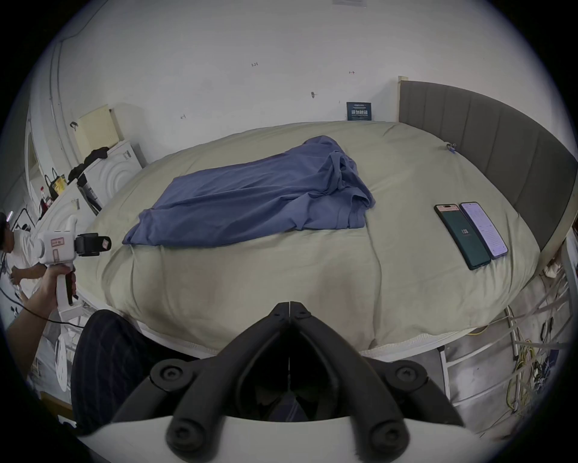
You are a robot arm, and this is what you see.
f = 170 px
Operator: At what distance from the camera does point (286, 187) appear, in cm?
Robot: 36.9
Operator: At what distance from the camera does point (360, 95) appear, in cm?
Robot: 83.3
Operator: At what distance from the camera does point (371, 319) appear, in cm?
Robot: 18.1
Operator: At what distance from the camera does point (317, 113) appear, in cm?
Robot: 96.6
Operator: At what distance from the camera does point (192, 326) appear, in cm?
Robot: 21.1
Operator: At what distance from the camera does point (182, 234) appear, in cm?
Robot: 32.2
